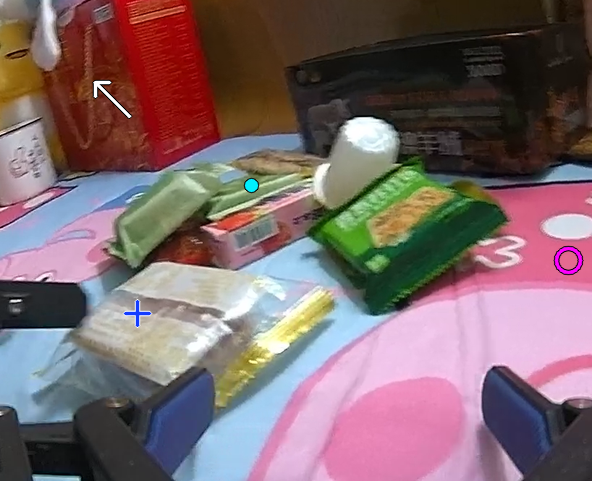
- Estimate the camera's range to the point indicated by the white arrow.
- The depth is 21.5 inches.
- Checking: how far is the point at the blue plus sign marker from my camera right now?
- That's 8.3 inches.
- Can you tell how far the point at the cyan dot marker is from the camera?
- Looks like 12.2 inches.
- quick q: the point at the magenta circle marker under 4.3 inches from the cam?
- No
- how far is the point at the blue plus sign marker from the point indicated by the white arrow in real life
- 16.6 inches or so.
